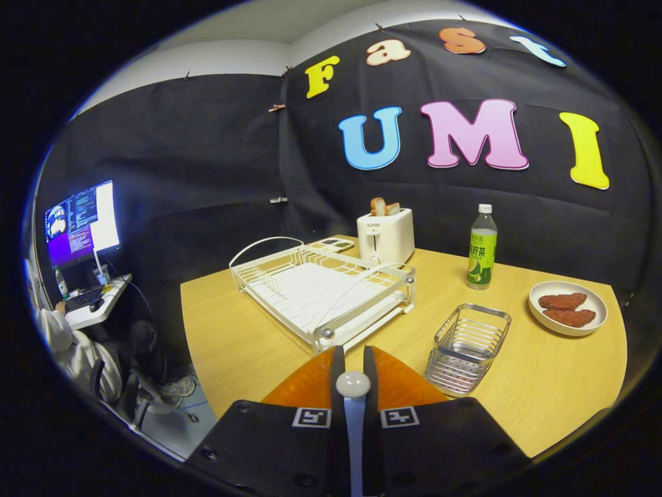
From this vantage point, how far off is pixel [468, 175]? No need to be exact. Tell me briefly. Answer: The picture puts pixel [468, 175] at a depth of 59 centimeters.
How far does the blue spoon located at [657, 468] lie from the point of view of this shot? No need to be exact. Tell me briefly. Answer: There isn't a blue spoon in this view.
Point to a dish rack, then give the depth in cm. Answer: [323, 293], 49 centimeters
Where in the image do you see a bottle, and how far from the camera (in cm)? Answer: [482, 247], 39 centimeters
